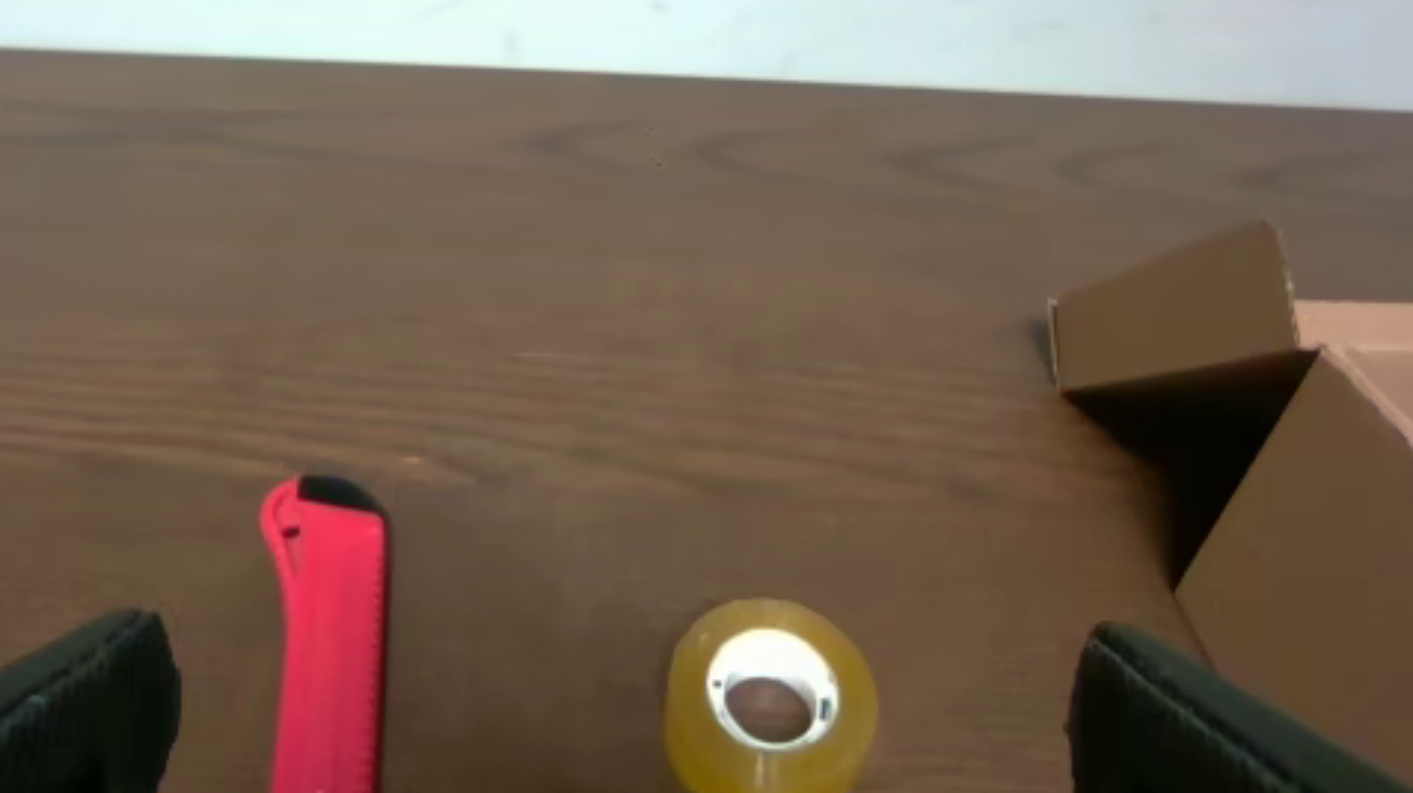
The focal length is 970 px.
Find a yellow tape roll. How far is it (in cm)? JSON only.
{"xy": [770, 782], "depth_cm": 23.4}
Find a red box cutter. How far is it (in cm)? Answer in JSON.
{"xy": [322, 518], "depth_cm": 29.0}
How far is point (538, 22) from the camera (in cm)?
57.2
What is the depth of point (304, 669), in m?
0.25
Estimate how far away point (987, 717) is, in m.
0.27
